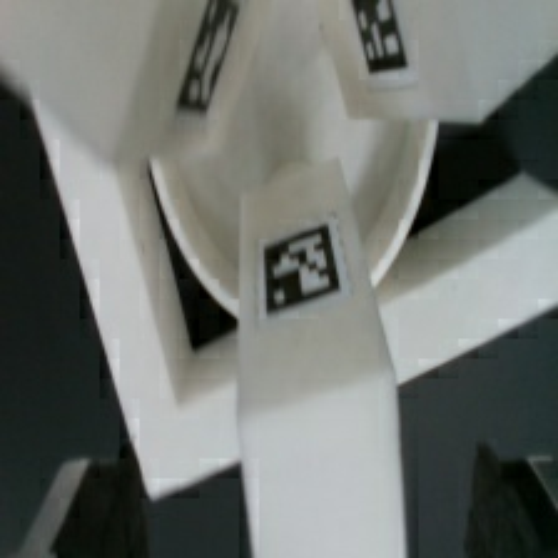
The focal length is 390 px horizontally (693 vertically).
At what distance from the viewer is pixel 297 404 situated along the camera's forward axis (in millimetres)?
89

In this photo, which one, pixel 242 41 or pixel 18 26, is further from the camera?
pixel 242 41

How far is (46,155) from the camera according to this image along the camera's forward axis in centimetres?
16.6

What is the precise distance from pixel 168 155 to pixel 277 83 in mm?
68

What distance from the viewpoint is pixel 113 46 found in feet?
0.255

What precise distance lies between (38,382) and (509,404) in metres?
0.225

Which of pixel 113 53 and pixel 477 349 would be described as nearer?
pixel 113 53

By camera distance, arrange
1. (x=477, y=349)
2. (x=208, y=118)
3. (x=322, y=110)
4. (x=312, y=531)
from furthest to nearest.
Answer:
(x=477, y=349) > (x=322, y=110) > (x=208, y=118) > (x=312, y=531)

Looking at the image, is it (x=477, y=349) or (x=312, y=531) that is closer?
(x=312, y=531)

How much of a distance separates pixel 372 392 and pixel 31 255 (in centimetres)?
15.8

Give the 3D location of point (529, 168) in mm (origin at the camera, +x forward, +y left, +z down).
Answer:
(171, -107, -26)

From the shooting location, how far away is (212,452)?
0.160 metres

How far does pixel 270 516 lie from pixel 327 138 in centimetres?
9.8

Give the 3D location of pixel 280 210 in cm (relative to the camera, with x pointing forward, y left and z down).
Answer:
(13.8, 0.1, -1.3)

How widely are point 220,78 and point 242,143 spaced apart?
4.4 centimetres

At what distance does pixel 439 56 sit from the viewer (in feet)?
0.278

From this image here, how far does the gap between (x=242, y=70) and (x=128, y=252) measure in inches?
2.23

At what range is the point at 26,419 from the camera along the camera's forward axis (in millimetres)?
188

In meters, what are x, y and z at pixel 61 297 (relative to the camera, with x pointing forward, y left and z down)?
(0.177, 0.100, 0.006)

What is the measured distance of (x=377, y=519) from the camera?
0.094 meters

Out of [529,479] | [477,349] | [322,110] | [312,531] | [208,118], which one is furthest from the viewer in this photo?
[477,349]

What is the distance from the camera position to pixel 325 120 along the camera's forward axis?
16.3cm

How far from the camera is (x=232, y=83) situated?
134 millimetres
